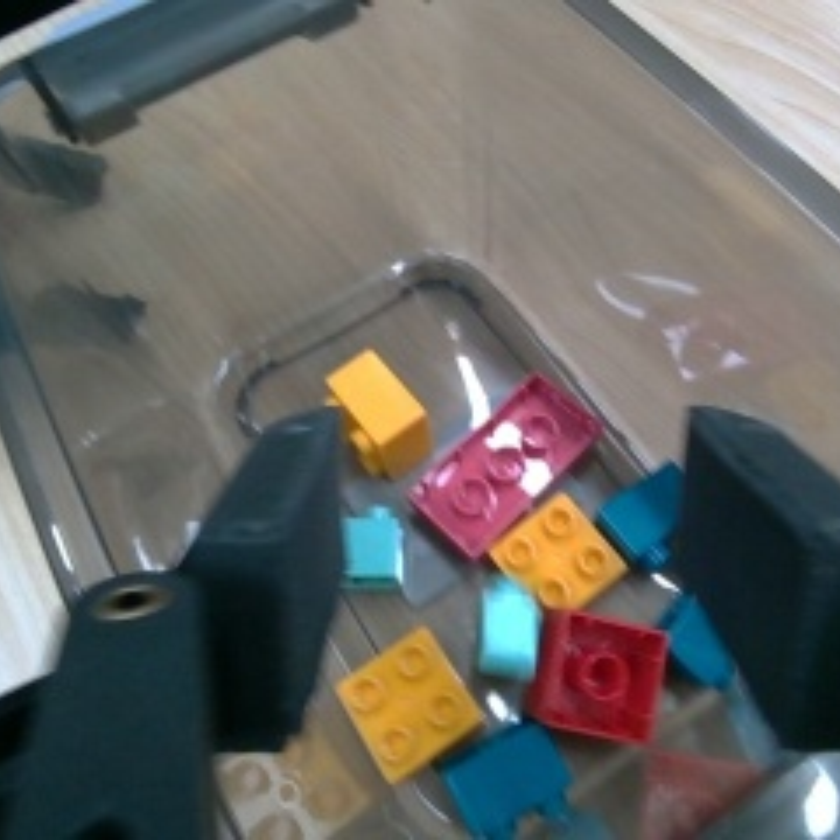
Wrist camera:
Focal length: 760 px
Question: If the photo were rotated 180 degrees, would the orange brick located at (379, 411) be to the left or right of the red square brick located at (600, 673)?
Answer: right

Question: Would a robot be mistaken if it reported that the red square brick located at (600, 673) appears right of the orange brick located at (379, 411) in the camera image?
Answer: no

